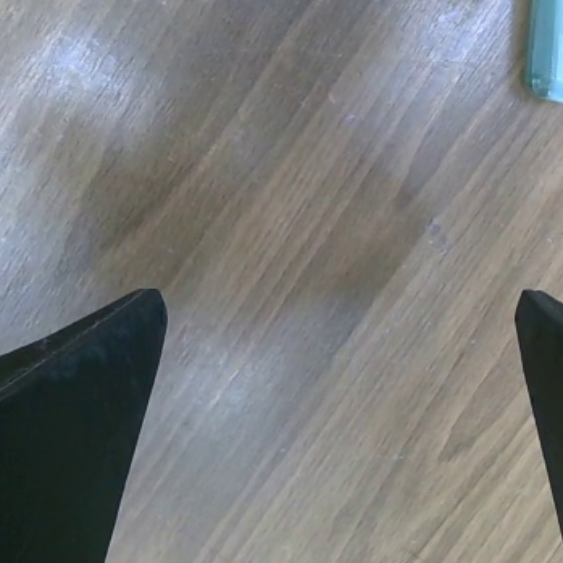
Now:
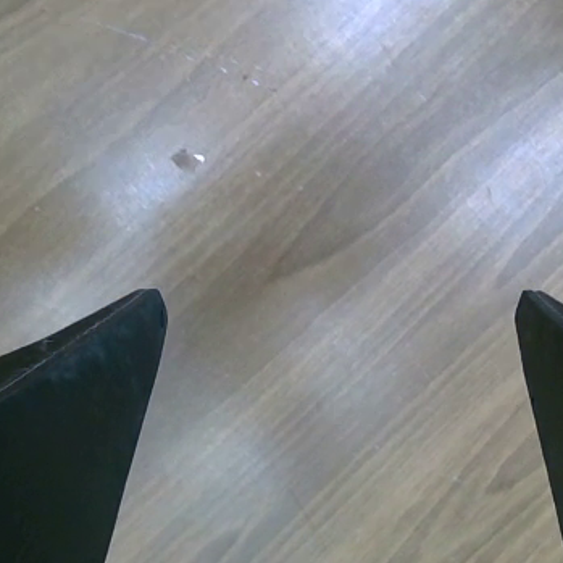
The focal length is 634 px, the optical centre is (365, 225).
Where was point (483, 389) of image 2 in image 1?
[409, 344]
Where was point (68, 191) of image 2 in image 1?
out of view
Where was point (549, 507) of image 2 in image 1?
[522, 454]
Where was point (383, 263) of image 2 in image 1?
[223, 216]
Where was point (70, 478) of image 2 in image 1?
on the gripper
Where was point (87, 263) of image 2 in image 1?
out of view
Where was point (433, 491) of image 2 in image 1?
[370, 478]
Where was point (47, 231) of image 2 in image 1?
out of view
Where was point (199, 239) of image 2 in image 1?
out of view
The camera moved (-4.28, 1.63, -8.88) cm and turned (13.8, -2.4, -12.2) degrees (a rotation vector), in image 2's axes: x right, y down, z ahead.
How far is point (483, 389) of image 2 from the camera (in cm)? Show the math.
Same point in image 1: (409, 344)
Lens distortion: small
With the camera's turn undone = (409, 344) rotated by (-13.8, 2.4, 12.2) degrees = (395, 523)
Disparity in y = 523 − 389 = 134 px
Pixels from centre = 523 − 225 = 298 px
Depth = (focal length × move down − pixels from centre × move ahead) ÷ disparity = (634 × 1.63 − 298 × (-8.88)) ÷ 134 = (1033.42 − (-2646.24)) ÷ 134 = 3679.66 ÷ 134 = 27.5 cm
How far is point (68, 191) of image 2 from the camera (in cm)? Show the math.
Same point in image 1: out of view, so can't triangulate
Estimated depth ≈ 23.7 cm
